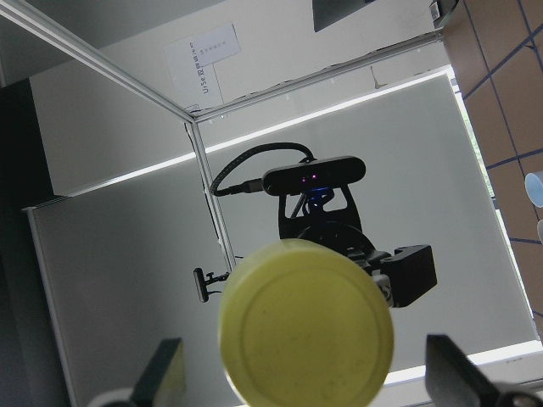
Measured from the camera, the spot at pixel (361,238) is 32cm away.
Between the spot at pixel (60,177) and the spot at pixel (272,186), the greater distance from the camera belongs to the spot at pixel (60,177).
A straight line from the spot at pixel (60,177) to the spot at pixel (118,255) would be 73cm long.
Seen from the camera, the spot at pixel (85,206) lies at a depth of 285cm.
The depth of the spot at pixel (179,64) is 275cm.
